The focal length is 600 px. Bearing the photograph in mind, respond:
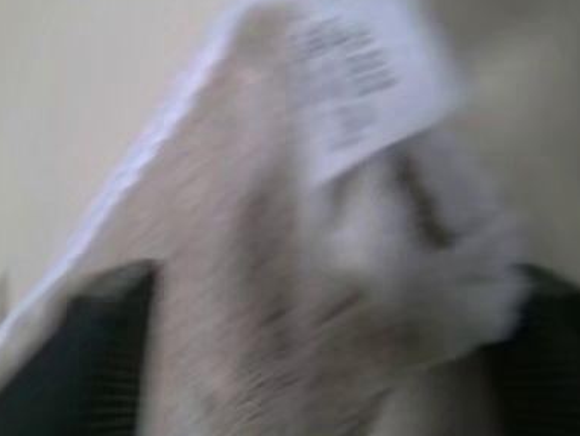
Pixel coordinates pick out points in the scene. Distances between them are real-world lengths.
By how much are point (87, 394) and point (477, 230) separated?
5.4 centimetres

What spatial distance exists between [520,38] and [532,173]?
1.9 centimetres

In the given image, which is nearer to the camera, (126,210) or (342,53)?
(342,53)

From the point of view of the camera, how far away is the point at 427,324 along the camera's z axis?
0.084 metres

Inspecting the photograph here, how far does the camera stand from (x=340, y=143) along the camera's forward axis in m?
0.093

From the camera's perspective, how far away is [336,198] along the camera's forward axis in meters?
0.093

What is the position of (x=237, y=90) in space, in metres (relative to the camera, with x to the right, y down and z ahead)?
(-0.011, -0.026, 0.121)

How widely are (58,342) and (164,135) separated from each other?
7.5cm

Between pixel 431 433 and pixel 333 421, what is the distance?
16mm

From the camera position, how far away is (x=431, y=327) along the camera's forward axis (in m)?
0.084

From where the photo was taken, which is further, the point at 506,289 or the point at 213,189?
the point at 213,189

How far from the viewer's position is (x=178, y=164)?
13.4cm

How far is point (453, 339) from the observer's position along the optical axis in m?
0.083

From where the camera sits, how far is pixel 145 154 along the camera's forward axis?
5.67 inches

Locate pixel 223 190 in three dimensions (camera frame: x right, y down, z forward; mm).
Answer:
(-13, -5, 120)

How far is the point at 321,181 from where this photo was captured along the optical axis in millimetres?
96

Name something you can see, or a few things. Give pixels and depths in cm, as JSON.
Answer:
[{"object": "white label", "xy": [366, 76], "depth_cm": 9.2}]

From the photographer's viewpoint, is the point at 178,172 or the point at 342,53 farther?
the point at 178,172
